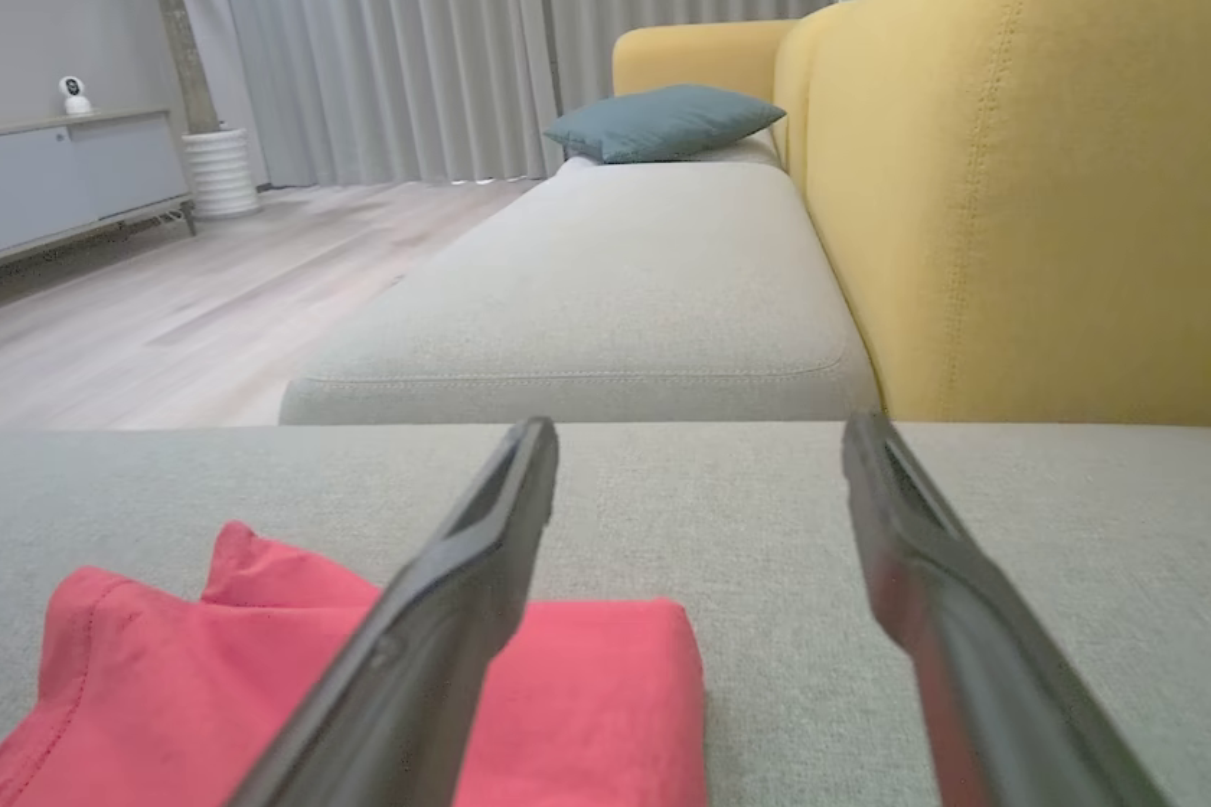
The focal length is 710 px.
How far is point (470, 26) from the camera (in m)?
3.490
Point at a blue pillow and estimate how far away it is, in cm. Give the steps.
Location: (672, 123)
Edge pixels: (562, 144), (771, 104)
Apparent size = √((771 - 562)² + (144 - 104)²) = 213 px
Actual size ≈ 52.6 cm
Depth = focal length × actual size / apparent size = 710 × 52.6 / 213 = 175.3 cm
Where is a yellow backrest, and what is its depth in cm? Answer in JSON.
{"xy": [1102, 133], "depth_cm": 45.0}
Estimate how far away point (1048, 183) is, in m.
0.468
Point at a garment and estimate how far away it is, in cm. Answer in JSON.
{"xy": [179, 678], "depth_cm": 20.0}
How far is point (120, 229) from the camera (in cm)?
292.4
